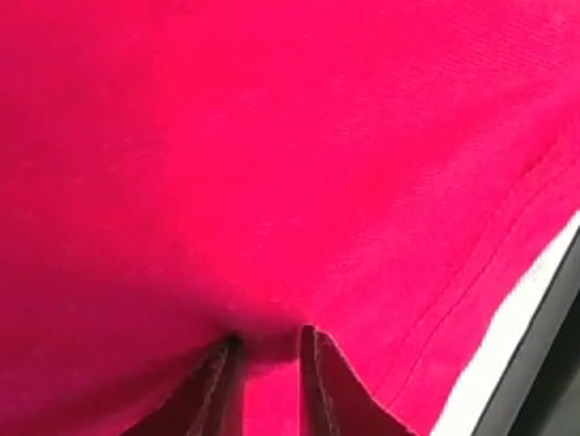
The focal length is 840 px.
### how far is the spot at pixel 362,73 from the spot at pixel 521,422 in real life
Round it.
approx 7 in

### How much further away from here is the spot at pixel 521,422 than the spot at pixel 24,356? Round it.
Depth difference is 6 in.

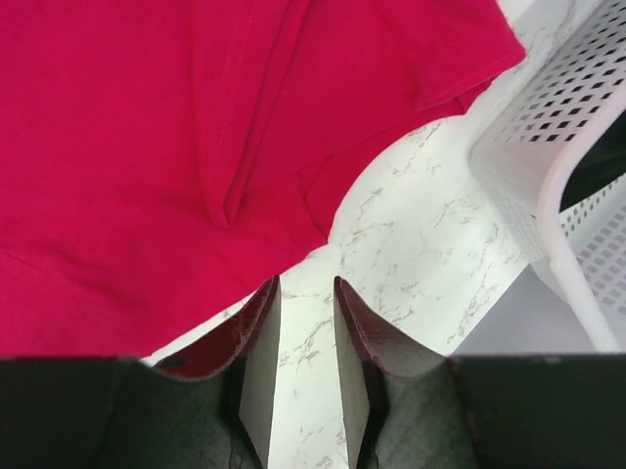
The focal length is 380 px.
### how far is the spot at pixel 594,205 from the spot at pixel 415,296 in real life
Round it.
approx 9 in

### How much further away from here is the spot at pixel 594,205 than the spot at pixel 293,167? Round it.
Depth difference is 6 in.

